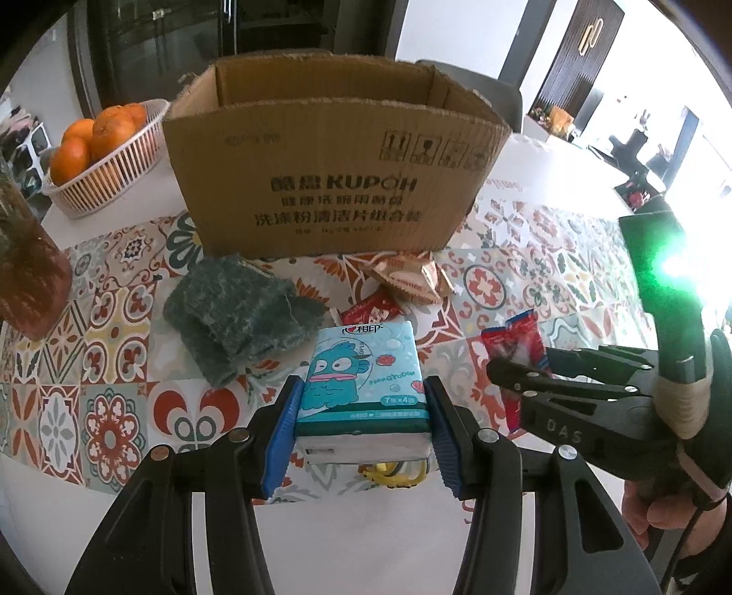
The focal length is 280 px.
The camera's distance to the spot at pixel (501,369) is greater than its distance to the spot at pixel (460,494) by 11 cm.
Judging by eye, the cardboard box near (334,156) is 16 cm from the camera.
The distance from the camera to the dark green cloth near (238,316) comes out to 18 cm.
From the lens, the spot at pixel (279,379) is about 20 cm away.
